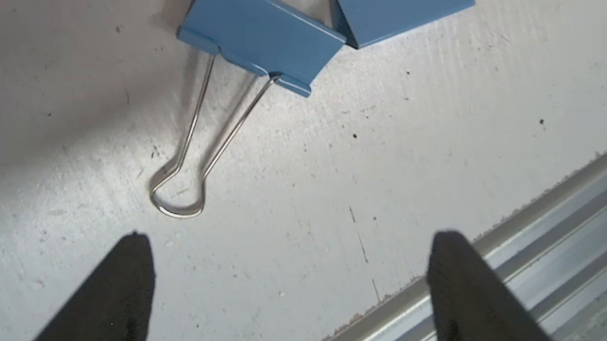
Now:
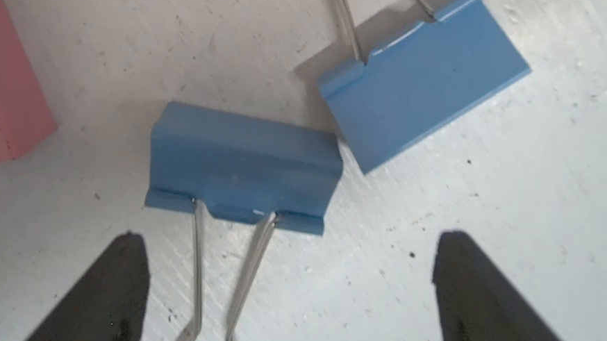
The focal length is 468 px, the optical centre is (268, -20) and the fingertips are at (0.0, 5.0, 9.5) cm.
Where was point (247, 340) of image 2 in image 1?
[214, 185]
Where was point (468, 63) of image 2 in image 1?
out of view
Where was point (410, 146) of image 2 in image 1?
[376, 48]
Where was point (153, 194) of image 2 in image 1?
[184, 31]
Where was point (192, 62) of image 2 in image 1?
out of view
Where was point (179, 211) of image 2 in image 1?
[203, 51]
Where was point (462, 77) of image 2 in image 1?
[428, 0]
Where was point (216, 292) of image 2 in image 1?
[199, 138]
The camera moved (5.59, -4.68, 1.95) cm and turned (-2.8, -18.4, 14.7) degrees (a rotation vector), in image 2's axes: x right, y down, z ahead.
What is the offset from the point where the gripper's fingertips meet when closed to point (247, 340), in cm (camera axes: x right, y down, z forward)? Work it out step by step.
Match in image 1: (214, 185)
Lens distortion: small
Corrected for the turn = (214, 185) rotated by (2.8, 18.4, -14.7) degrees = (416, 152)
Parallax in y = 152 - 340 = -188 px
Pixels from centre = 152 - (-20) = 172 px
Depth = (focal length · move down - pixels from centre · move ahead) / parallax = (468 · (-4.68) - 172 · 1.95) / (-188) = (-2190.24 - 335.4) / (-188) = -2525.64 / (-188) = 13.4 cm
Right of the camera ≈ -0.7 cm
Down from the camera ≈ 9.6 cm
From the fingertips = (right, down, depth) - fingertips = (-0.7, 9.6, 13.4) - (0.0, 5.0, 9.5) = (-0.7, 4.6, 3.9) cm
Is that point where the fingertips would close? no
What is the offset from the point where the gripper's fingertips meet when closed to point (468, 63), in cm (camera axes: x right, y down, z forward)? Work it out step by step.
Match in image 1: out of view, so can't triangulate
Depth by eye ≈ 12.5 cm
Right of the camera ≈ 5.3 cm
Down from the camera ≈ 2.0 cm
From the fingertips = (right, down, depth) - fingertips = (5.3, 2.0, 12.5) - (0.0, 5.0, 9.5) = (5.3, -3.0, 3.0) cm
Is that point where the fingertips would close? no
